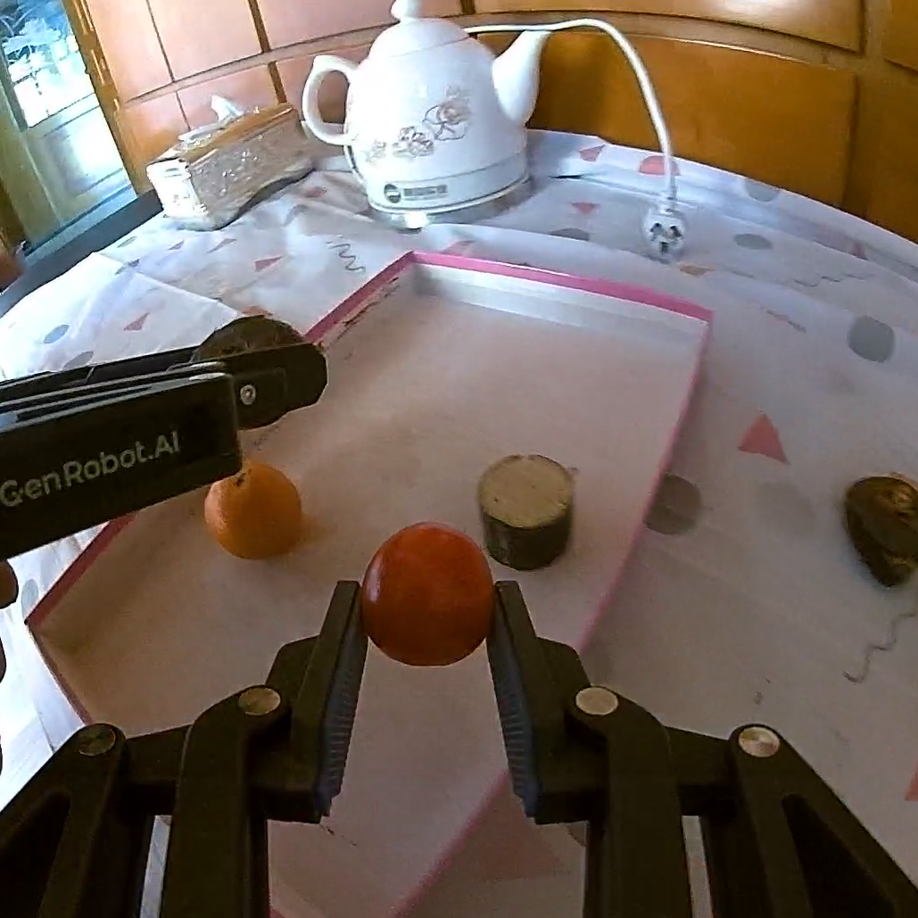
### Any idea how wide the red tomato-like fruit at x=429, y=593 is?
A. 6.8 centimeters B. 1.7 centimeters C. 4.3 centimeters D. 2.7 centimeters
D

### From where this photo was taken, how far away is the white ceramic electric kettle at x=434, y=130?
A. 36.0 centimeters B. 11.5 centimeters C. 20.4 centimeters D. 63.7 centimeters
A

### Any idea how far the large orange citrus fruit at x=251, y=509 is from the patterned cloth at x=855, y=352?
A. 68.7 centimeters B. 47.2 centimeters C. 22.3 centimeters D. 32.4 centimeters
D

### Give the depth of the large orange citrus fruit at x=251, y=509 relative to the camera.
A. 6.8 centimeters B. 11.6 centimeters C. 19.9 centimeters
C

